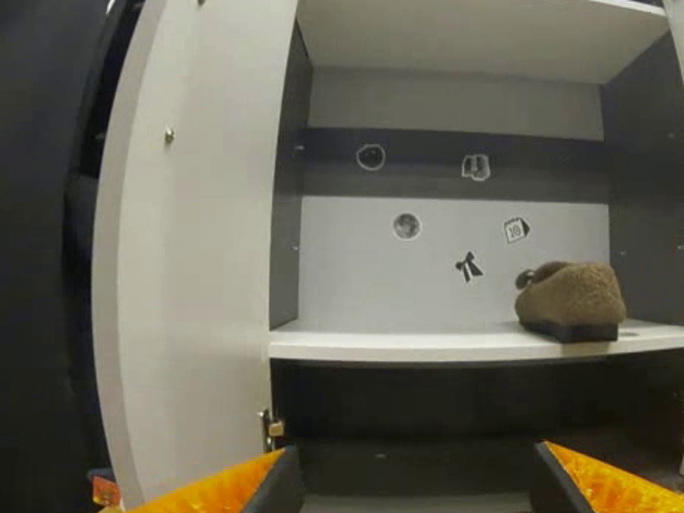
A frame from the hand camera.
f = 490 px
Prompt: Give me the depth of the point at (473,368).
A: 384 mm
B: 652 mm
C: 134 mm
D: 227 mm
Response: B

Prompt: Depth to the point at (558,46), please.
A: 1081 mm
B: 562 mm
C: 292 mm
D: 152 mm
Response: B

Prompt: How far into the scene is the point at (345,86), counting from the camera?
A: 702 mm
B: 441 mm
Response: A

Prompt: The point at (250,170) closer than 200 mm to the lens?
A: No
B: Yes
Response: A

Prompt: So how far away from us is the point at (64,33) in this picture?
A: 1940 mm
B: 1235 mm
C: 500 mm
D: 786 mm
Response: D

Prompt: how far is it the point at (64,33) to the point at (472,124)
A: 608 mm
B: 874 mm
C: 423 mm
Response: B

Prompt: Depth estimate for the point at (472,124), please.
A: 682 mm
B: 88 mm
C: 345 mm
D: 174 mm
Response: A

